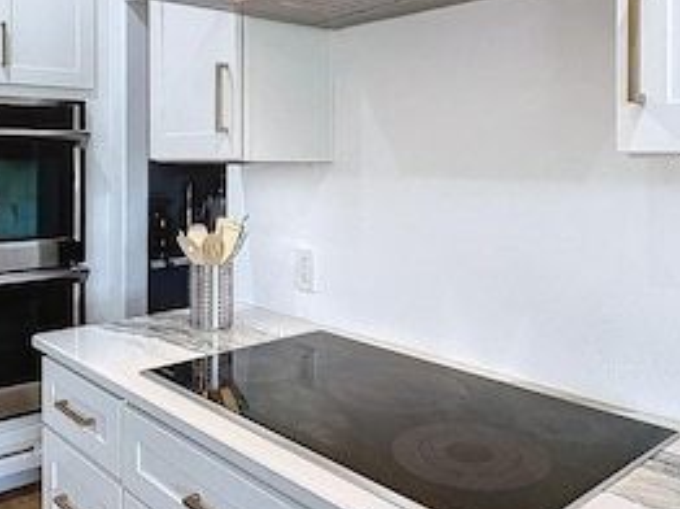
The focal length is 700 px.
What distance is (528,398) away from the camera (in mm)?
1363

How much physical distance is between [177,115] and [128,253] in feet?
4.19

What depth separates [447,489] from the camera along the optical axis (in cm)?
101

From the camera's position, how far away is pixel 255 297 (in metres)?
2.17

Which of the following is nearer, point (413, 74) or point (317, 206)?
point (413, 74)

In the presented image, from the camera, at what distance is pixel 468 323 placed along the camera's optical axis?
1.58 metres

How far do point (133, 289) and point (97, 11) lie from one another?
3.85 ft

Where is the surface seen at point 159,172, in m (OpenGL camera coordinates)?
(-0.71, 0.34, -2.70)

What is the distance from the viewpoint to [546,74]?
1364 millimetres

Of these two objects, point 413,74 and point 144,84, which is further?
point 144,84

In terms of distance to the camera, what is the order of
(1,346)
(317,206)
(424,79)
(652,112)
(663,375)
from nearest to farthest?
(652,112) → (663,375) → (424,79) → (317,206) → (1,346)

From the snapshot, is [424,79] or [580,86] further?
[424,79]

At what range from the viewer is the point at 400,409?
1.32 m

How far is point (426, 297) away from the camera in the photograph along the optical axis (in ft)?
5.47

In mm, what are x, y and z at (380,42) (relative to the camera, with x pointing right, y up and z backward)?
(98, 535, -1690)

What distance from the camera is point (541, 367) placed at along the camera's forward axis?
1.46 meters

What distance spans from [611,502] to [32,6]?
2.57 meters

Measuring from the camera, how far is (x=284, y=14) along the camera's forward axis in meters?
1.63

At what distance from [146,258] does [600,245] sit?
2014 mm

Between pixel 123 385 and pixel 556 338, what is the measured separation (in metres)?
0.86

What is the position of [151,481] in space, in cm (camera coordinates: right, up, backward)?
(-36, -42, -140)

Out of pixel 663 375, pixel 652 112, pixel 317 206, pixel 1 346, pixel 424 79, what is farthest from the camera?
pixel 1 346

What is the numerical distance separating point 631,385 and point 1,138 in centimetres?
222
